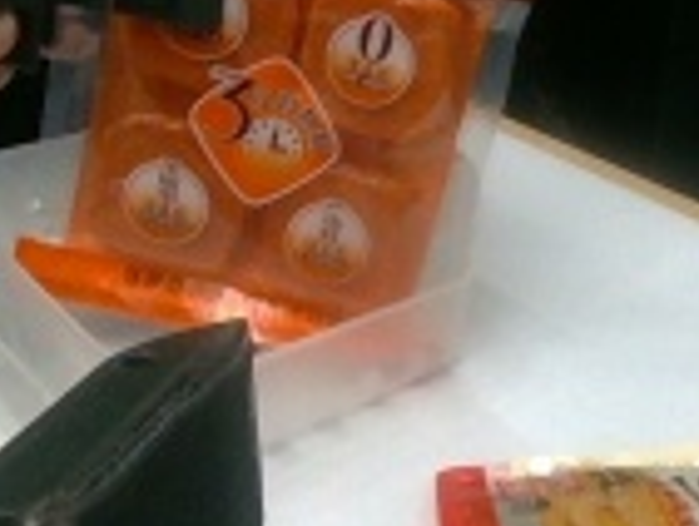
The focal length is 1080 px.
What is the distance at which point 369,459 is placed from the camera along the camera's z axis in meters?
0.440

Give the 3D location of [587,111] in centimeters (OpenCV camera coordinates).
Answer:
(37.3, -23.6, 165.6)

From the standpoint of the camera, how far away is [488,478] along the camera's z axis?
41.1cm

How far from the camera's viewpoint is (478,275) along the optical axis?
56.6cm

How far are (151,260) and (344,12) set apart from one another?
0.133 meters

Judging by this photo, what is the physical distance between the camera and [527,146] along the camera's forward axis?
0.716 metres

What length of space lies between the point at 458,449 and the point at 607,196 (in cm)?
26.2

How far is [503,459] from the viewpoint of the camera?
0.434 meters

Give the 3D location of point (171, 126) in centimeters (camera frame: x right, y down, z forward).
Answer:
(-6.9, -5.5, 46.5)

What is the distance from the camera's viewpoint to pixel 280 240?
473 millimetres

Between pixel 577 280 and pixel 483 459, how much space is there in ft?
0.516

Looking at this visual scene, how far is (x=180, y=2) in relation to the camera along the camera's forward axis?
43.7 cm

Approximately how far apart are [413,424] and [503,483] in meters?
0.065

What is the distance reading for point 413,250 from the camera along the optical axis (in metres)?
0.474

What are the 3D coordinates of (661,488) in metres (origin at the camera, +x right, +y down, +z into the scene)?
(0.118, 0.085, 0.391)

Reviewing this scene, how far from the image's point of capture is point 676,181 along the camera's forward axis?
164.1cm

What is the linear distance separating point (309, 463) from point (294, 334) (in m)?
0.064

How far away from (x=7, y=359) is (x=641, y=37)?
3.980 feet
